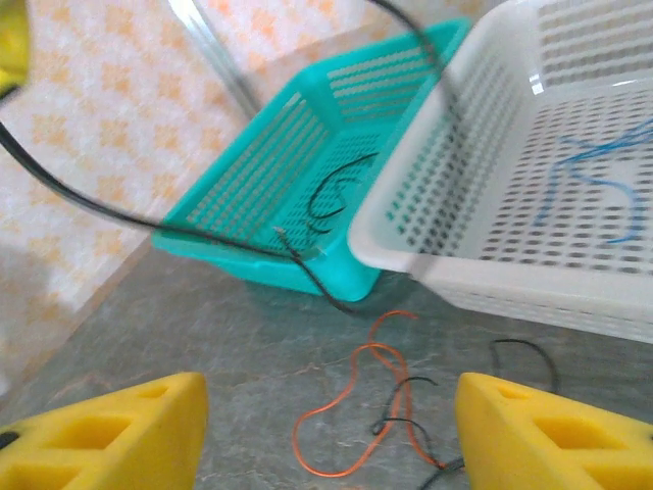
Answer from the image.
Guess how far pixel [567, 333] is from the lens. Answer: About 26.1 centimeters from the camera.
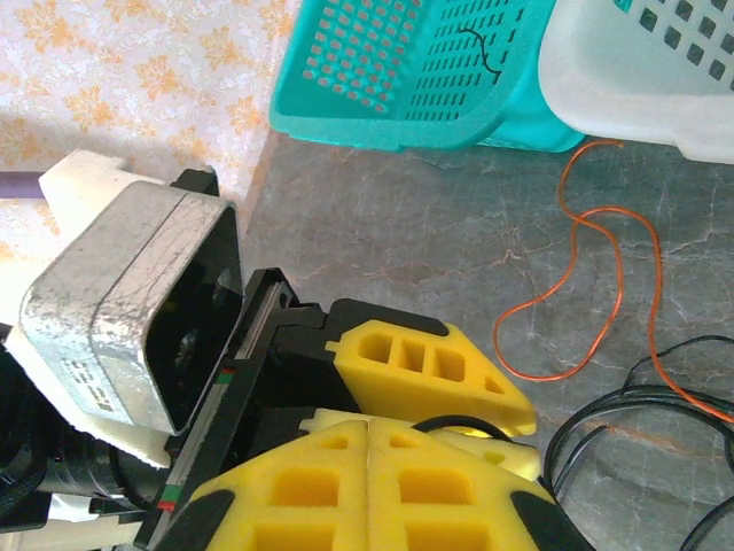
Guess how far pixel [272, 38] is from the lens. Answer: About 65.1 centimeters from the camera.
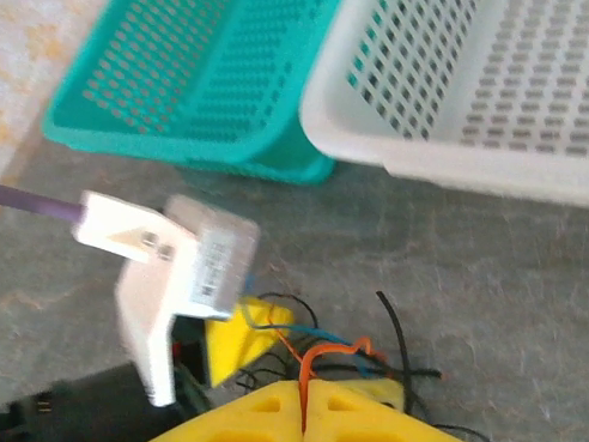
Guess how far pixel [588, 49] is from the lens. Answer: About 27.9 centimeters from the camera.
